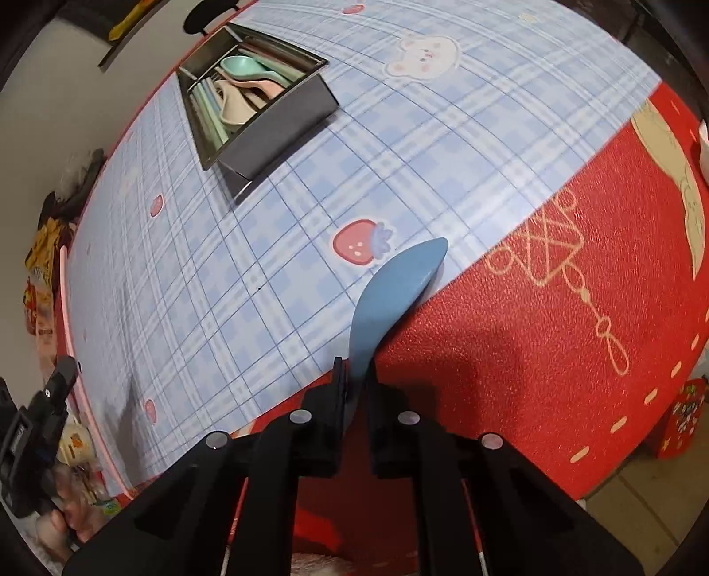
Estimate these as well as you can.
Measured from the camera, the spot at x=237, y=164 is 14.8 cm away.
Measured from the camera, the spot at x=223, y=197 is 17.9 cm away.
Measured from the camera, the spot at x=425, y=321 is 12.3 cm away.
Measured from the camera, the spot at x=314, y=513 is 13.2 cm away.
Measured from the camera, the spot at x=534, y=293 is 10.6 cm away.
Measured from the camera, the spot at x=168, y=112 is 25.8 cm away.
